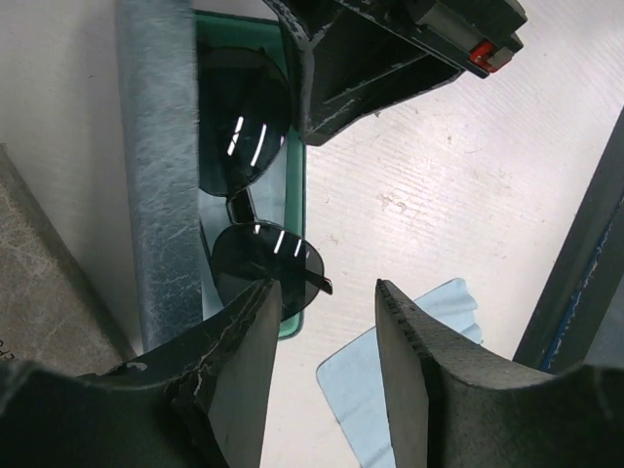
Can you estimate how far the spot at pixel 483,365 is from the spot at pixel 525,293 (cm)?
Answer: roughly 32 cm
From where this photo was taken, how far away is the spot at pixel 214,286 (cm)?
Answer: roughly 21 cm
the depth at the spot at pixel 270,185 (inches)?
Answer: roughly 9 in
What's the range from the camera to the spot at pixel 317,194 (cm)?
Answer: roughly 24 cm
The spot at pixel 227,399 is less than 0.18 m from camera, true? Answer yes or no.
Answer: yes
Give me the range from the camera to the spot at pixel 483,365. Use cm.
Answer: roughly 7 cm
